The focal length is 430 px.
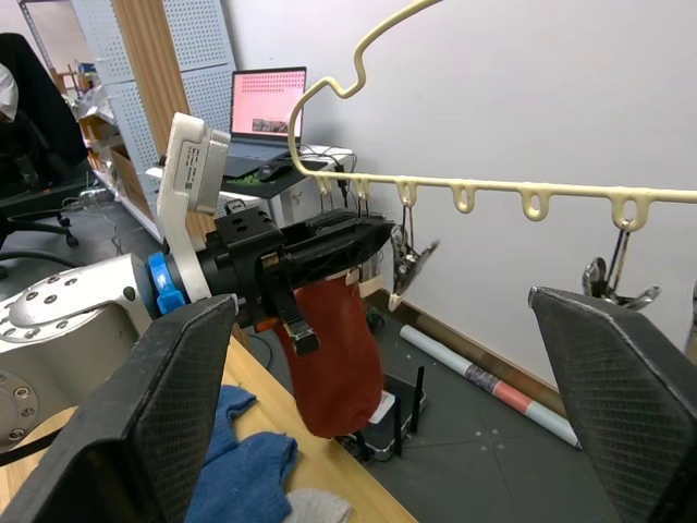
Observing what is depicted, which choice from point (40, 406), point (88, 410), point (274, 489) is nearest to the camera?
point (88, 410)

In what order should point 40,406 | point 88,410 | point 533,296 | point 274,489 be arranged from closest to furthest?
point 88,410, point 533,296, point 40,406, point 274,489

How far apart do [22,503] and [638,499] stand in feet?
0.288

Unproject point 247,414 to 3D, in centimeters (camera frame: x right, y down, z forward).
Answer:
(-9.8, 14.8, 40.6)

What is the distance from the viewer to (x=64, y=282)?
0.205 m

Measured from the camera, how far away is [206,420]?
0.272ft

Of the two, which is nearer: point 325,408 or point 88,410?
point 88,410

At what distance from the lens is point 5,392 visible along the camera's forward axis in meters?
0.178

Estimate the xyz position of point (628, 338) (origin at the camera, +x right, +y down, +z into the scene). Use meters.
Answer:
(0.047, 0.013, 0.072)

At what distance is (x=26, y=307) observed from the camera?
0.192 metres

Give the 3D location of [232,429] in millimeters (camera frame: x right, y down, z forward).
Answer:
(-106, 154, 384)

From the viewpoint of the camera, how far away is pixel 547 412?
3.734 feet

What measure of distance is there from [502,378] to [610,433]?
1.281 m

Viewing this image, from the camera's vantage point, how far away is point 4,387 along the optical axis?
17.7cm

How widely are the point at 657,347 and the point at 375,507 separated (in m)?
0.314

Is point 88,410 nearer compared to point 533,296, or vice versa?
point 88,410

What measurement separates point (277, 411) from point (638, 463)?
1.237 feet

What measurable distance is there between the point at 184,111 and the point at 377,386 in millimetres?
356

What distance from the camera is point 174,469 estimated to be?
0.068 meters

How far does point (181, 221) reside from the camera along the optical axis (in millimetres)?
202

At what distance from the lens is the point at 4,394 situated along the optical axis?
17.8 cm

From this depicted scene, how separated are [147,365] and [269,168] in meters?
1.101

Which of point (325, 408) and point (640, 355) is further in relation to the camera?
point (325, 408)
